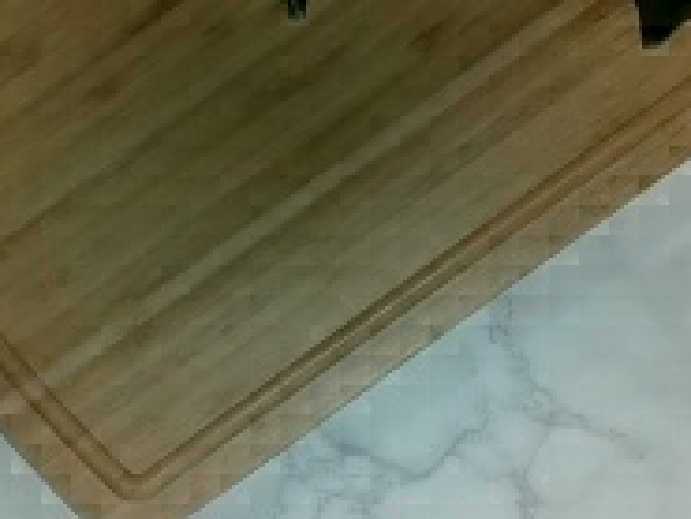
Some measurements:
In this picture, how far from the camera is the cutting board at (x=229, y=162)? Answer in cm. Around 44.5 cm.
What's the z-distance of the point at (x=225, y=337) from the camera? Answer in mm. Approximately 440 mm.
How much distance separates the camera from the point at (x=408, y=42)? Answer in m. Depth: 0.447 m.
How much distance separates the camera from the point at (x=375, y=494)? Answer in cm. Approximately 45.0 cm.
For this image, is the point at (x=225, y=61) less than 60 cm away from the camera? Yes.
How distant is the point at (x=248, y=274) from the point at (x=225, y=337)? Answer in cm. They're about 2.6 cm apart.
